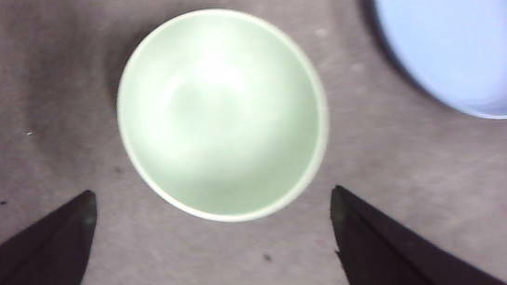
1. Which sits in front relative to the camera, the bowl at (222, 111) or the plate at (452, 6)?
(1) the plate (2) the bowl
2
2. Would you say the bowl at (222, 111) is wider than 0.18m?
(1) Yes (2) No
2
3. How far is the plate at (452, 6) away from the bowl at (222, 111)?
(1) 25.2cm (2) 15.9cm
1
